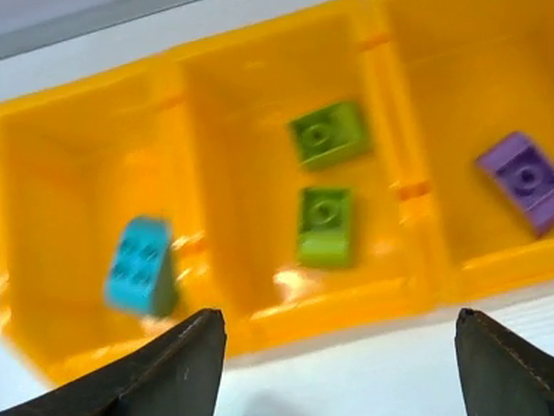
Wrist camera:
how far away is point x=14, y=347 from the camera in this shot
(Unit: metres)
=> Roughly 0.327 m.
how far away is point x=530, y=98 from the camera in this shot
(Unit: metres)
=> Roughly 0.348 m.
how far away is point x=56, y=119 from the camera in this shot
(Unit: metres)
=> Roughly 0.368 m.
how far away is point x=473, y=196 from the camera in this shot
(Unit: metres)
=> Roughly 0.341 m.
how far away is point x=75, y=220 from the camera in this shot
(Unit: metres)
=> Roughly 0.397 m.
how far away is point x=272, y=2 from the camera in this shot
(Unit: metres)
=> Roughly 0.422 m.
